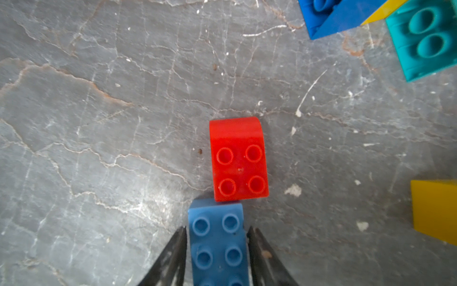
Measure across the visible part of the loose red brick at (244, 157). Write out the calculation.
True size ≈ 3.0 cm
Opposite edges: (211, 161), (265, 156)
Size in the image = √((265 − 211)² + (161 − 156)²) = 54 px
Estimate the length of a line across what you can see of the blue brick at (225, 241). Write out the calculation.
True size ≈ 2.9 cm
Opposite edges: (190, 245), (245, 240)
Size in the image = √((245 − 190)² + (245 − 240)²) = 55 px
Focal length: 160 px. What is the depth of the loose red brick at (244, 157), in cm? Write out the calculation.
Depth = focal length × true size / size in the image = 160 × 3.0 / 54 = 8.9 cm
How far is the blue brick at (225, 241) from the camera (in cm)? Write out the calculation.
Depth = focal length × true size / size in the image = 160 × 2.9 / 55 = 8.4 cm
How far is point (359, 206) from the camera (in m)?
0.11
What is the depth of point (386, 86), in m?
0.11
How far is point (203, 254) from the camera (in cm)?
8.2
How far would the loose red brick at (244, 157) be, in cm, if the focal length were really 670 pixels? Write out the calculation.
Depth = focal length × true size / size in the image = 670 × 3.0 / 54 = 37.2 cm
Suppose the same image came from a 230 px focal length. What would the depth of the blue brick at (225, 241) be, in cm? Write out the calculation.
Depth = focal length × true size / size in the image = 230 × 2.9 / 55 = 12.1 cm
